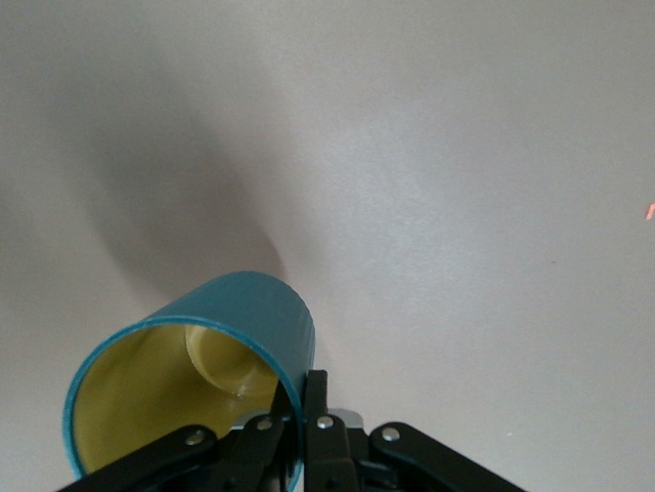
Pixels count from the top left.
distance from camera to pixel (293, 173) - 0.260 m.
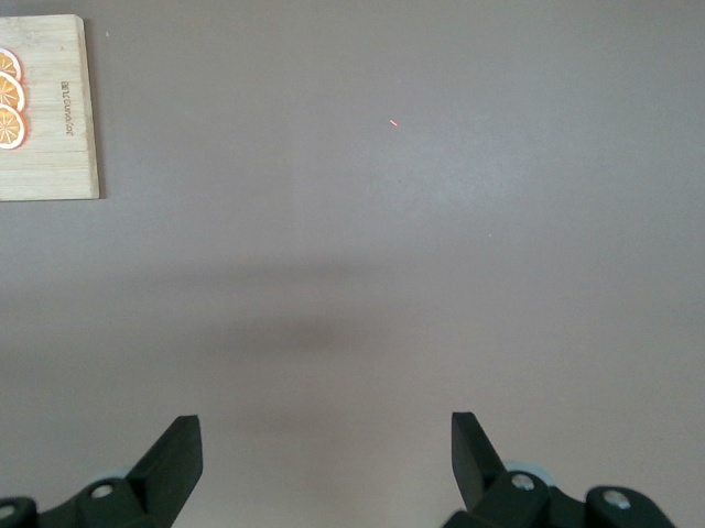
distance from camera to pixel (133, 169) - 0.586 m.
